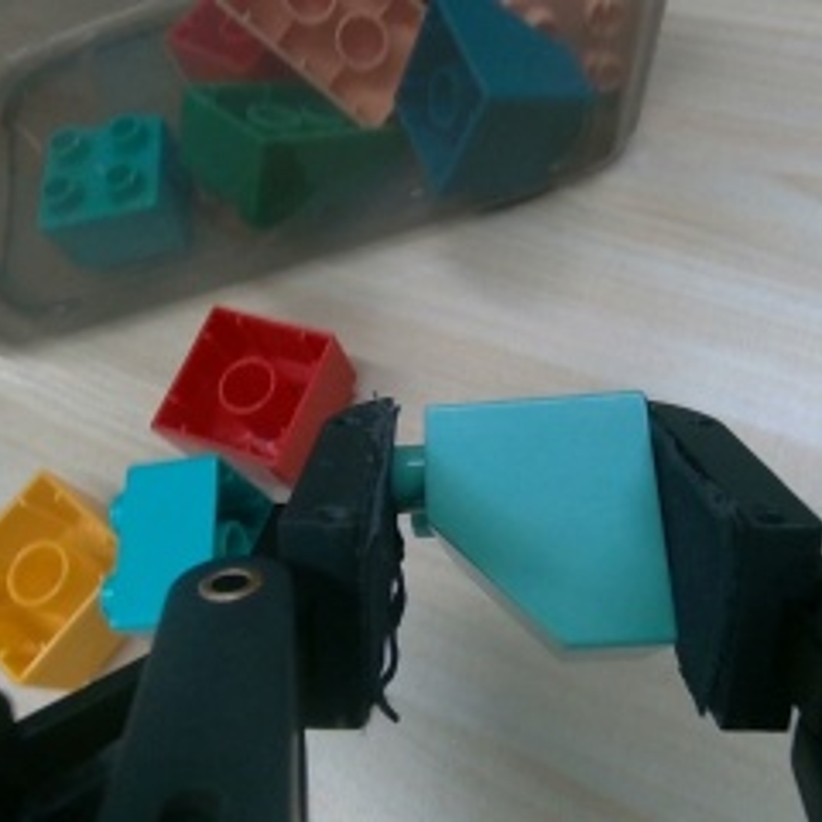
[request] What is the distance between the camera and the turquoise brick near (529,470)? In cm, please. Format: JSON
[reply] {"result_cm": 9.8}
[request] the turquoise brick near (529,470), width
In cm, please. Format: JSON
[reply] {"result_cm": 2.8}
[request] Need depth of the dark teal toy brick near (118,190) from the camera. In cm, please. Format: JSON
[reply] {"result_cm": 15.4}
